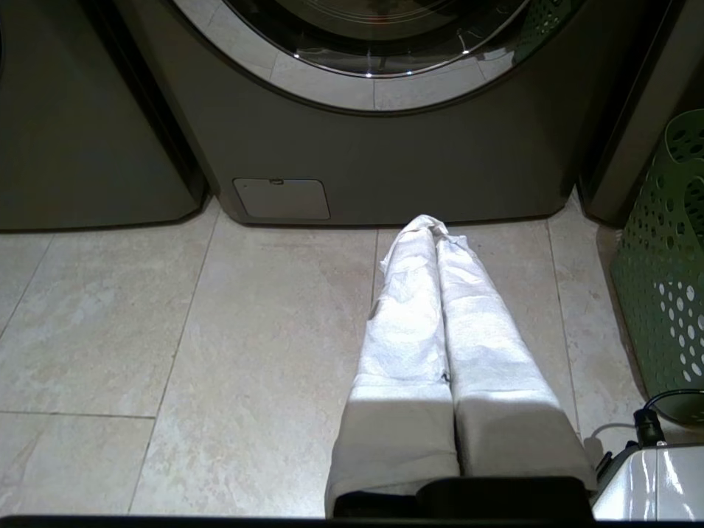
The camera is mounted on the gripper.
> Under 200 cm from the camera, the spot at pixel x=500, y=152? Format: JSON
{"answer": true}
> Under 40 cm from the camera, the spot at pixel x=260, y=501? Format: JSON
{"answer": false}
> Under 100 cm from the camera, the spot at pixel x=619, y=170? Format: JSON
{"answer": true}
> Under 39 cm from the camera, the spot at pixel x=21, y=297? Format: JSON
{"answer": false}
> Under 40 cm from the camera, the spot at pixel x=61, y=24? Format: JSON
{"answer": false}
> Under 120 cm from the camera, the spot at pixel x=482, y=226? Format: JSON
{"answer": true}
